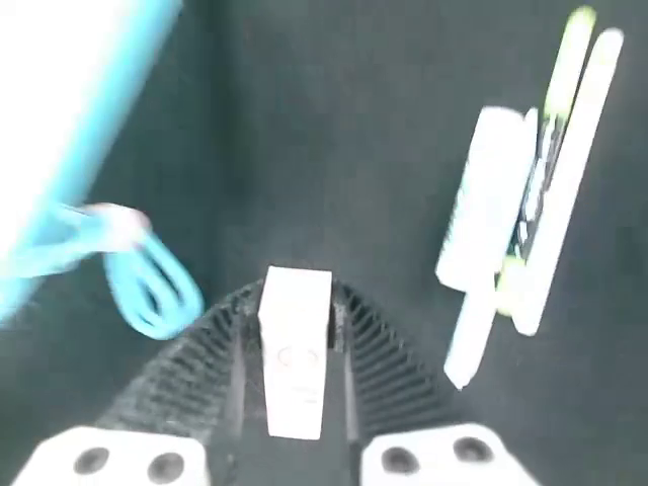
Prompt: gripper aperture needed for the small white eraser-like block near (x=296, y=365), in millimeters?
Response: 18 mm

Prompt: checking depth order, the small white eraser-like block near (x=296, y=365) or the white pen near (x=567, y=172) nearer the camera?
Response: the small white eraser-like block

Prompt: In this picture, how far from the camera is the yellow-green highlighter near (x=552, y=112), in millimeters?
Response: 225 mm

